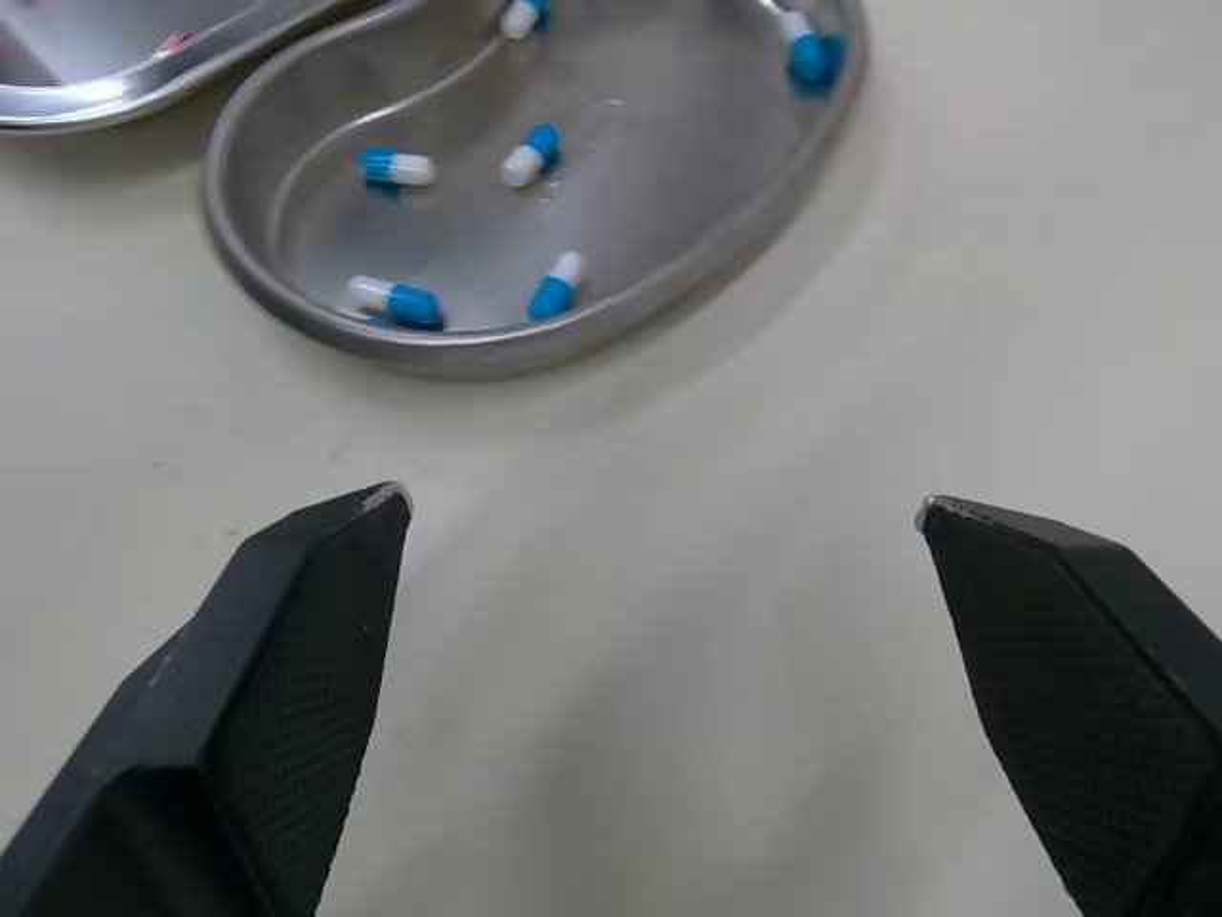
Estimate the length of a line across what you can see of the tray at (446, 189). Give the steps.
True size ≈ 13.4 cm
Edges: (205, 189), (804, 189)
Size in the image = 804 − 205 = 599 px
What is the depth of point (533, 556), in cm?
15.2
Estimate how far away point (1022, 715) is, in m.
0.079
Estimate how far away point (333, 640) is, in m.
0.073
